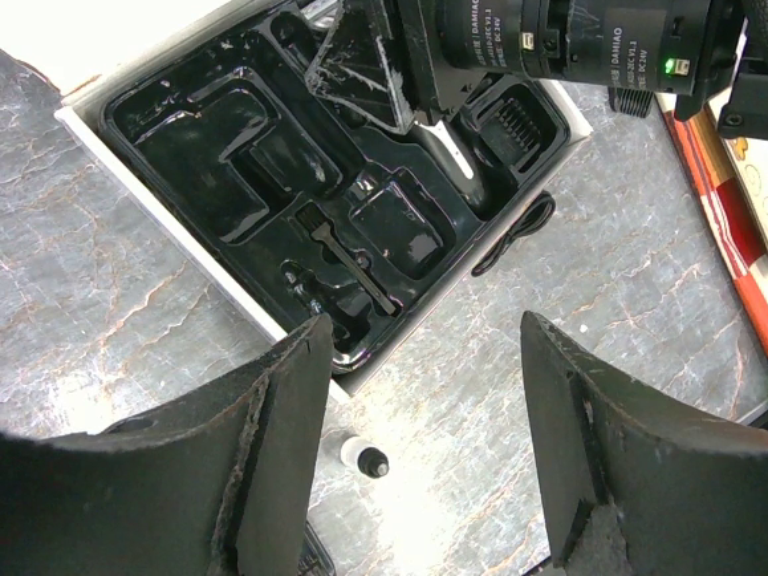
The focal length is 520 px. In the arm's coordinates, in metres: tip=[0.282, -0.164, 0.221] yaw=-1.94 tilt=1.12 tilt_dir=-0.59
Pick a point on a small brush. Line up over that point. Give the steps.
Small brush: pixel (311, 216)
Going straight down, the gripper lands at: (293, 344)
Error right in the picture: about -0.002 m
Error up in the picture: about 0.072 m
Picture right, in the arm's axes = (cos(yaw), sin(yaw)) = (cos(-1.94), sin(-1.94)) = (-0.361, -0.933)
Picture up, in the arm's axes = (-sin(yaw), cos(yaw)) = (0.933, -0.361)
Move = error right * picture right + error up * picture up = -0.002 * (-0.361, -0.933) + 0.072 * (0.933, -0.361) = (0.068, -0.024) m
Goal = tip + move = (0.282, -0.164) + (0.068, -0.024) = (0.350, -0.188) m
Length of the move = sqrt(0.068^2 + (-0.024)^2) = 0.072 m
Lined up to begin with (within 0.02 m)? 0.072 >= 0.02, so no
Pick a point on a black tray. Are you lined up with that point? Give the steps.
Black tray: pixel (226, 134)
Going straight down, the gripper lands at: (293, 344)
Error right in the picture: about -0.051 m
Error up in the picture: about 0.130 m
Picture right, in the arm's axes = (cos(yaw), sin(yaw)) = (cos(-1.94), sin(-1.94)) = (-0.361, -0.933)
Picture up, in the arm's axes = (-sin(yaw), cos(yaw)) = (0.933, -0.361)
Move = error right * picture right + error up * picture up = -0.051 * (-0.361, -0.933) + 0.130 * (0.933, -0.361) = (0.140, 0.001) m
Goal = tip + move = (0.282, -0.164) + (0.140, 0.001) = (0.422, -0.163) m
Length of the move = sqrt(0.140^2 + 0.001^2) = 0.140 m
Lined up (within 0.02 m)? 0.140 >= 0.02, so no
